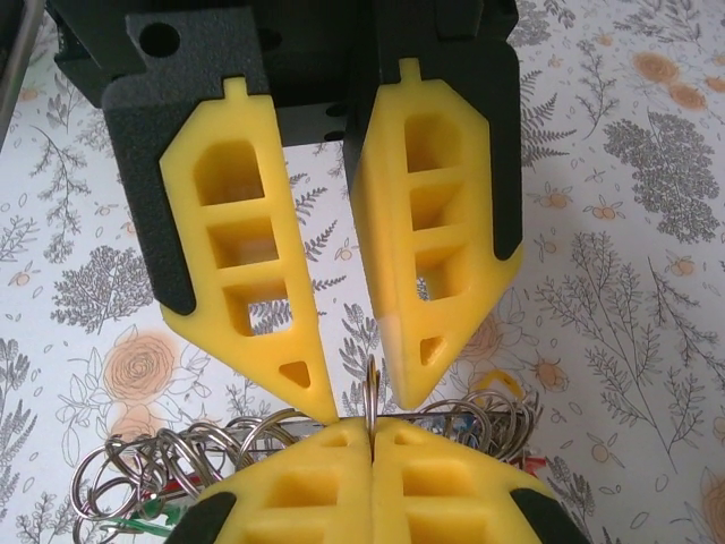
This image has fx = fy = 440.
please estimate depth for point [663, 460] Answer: 24.3 cm
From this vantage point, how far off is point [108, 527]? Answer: 21.2 cm
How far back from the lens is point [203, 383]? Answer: 25.0 cm
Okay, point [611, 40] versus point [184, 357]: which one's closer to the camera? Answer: point [184, 357]
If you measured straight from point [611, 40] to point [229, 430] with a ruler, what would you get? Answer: 47.1 cm
